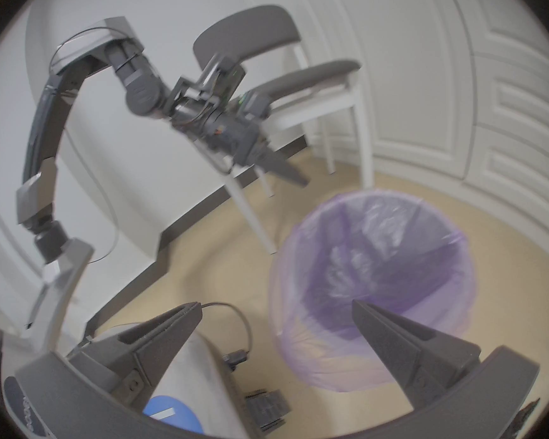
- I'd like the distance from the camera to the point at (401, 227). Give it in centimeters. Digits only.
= 23.1
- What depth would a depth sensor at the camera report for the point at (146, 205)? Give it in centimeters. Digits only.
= 80.3
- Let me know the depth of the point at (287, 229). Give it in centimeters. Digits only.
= 61.6
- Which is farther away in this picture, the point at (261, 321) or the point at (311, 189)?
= point at (311, 189)
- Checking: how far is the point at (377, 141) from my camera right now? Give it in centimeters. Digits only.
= 54.5
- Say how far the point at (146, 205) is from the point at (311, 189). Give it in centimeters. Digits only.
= 92.0
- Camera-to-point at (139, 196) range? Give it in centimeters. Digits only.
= 76.5
